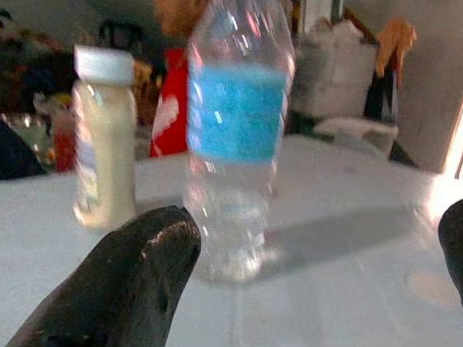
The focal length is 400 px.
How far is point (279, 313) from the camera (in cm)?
26.2
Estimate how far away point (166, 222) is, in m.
0.086
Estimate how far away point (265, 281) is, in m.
0.295
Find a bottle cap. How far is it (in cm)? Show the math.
Position in the image: (96, 64)
Endpoints: (102, 81), (106, 49)
Apparent size = √((106 − 102)² + (81 − 49)²) = 32 px
Real size ≈ 2.2 cm
Distance = focal length × real size / apparent size = 400 × 2.2 / 32 = 27.5 cm
